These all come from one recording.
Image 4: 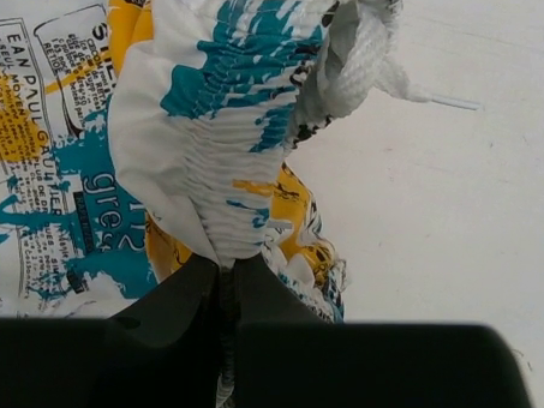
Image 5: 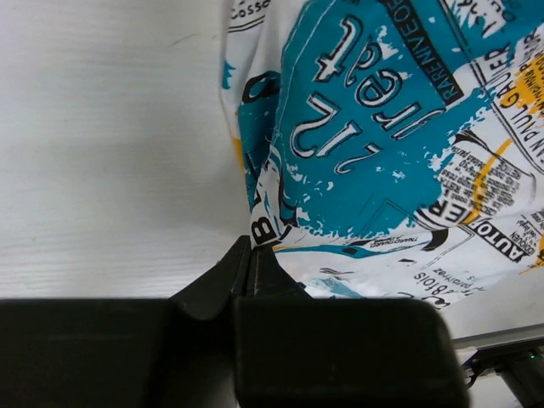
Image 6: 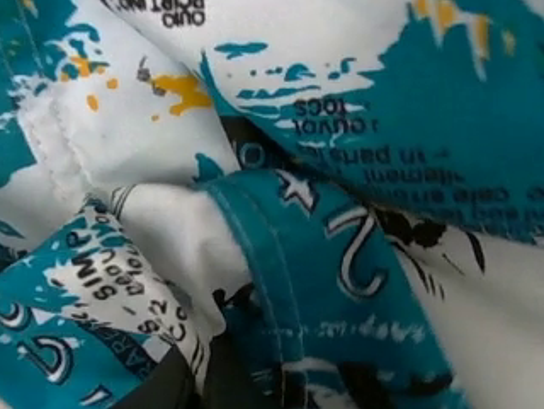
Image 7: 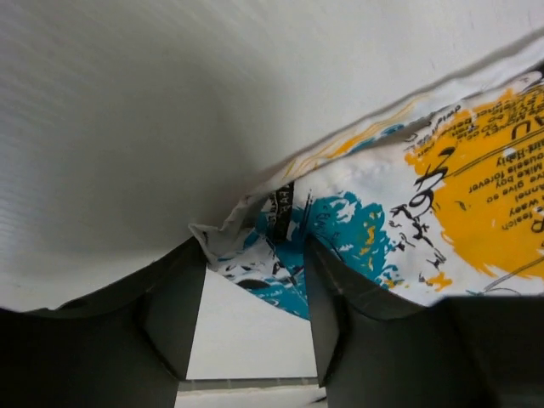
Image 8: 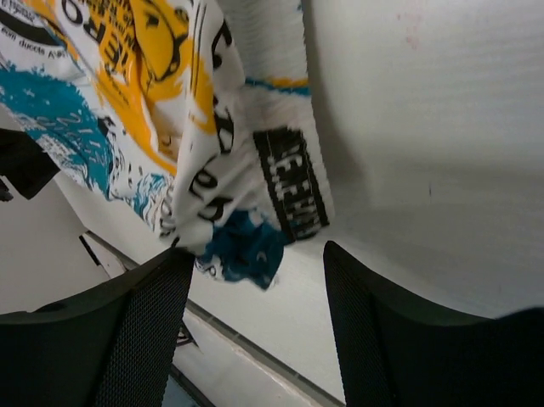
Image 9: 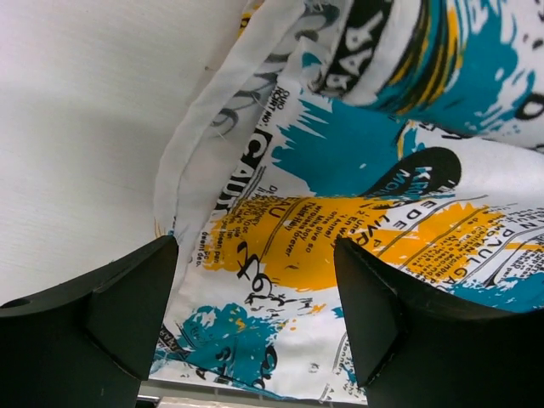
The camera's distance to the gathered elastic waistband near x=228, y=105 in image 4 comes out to 11 cm.
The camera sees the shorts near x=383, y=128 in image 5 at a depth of 14 cm.
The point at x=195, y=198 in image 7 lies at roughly 13 cm from the camera.
